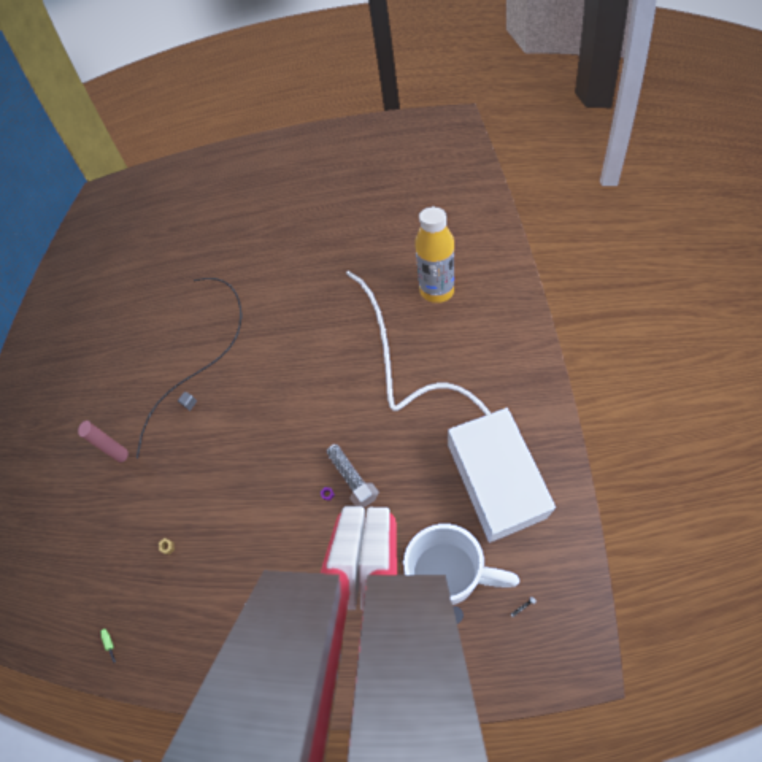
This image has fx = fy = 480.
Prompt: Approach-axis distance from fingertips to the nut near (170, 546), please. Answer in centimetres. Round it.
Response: 31cm.

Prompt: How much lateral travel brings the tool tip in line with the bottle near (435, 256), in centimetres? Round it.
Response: Right: 6cm.

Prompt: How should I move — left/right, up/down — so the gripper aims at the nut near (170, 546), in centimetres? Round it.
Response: Left: 25cm, then down: 17cm.

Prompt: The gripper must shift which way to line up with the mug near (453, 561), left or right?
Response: Right.

